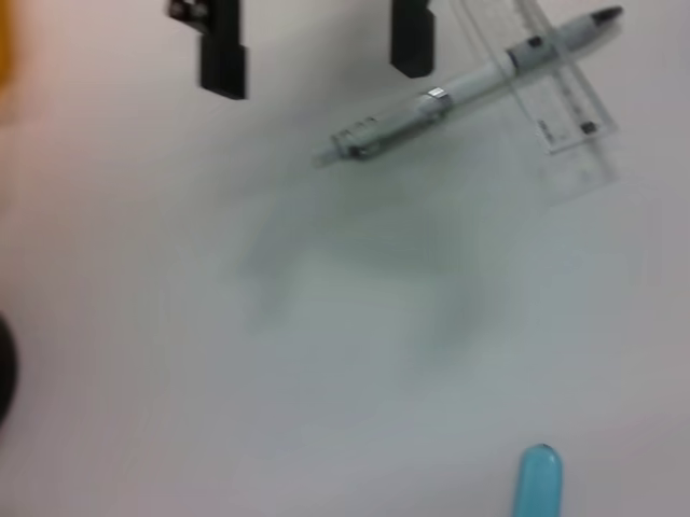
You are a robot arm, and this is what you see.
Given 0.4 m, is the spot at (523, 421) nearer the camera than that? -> yes
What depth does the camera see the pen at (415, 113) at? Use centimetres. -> Its depth is about 29 cm.
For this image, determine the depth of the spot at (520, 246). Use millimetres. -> 273 mm, roughly.
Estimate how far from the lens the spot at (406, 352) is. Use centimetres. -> The spot at (406, 352) sits about 27 cm away.
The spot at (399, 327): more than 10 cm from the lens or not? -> yes
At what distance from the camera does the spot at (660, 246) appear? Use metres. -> 0.27 m.
